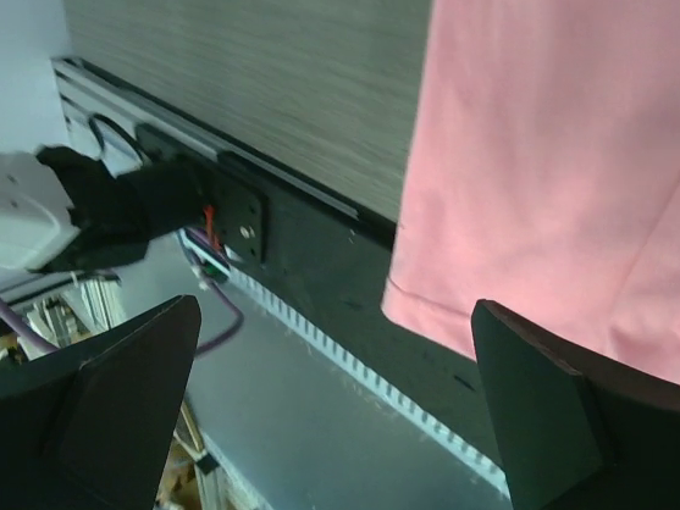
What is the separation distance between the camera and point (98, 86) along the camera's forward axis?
51.1 cm

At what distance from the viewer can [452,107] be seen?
9.20 inches

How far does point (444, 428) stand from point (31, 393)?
0.30 metres

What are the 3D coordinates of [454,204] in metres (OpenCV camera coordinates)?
(0.061, -0.027, 0.254)

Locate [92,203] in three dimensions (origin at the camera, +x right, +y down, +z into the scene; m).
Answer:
(-0.172, -0.036, 0.330)

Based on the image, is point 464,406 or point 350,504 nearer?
point 464,406

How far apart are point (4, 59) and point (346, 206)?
19.17 inches

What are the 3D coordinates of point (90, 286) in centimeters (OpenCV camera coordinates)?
(-45.2, 5.6, 86.3)

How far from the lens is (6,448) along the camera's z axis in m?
0.07

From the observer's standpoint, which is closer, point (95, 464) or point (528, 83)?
point (95, 464)

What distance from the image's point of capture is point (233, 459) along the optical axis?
667mm

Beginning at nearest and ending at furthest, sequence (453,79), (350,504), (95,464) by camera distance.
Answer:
(95,464) < (453,79) < (350,504)

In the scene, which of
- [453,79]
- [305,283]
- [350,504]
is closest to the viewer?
[453,79]

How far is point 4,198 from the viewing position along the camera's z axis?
271mm

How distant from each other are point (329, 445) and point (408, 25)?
37.2 centimetres

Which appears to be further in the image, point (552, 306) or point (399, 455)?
point (399, 455)

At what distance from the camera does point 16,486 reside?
6.8cm

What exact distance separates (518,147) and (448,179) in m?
0.04

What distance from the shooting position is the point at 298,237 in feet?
1.18

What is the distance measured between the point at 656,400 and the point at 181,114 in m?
0.42

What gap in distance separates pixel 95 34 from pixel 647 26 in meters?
0.49

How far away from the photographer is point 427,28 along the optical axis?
8.93 inches

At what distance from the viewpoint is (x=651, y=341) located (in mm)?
208
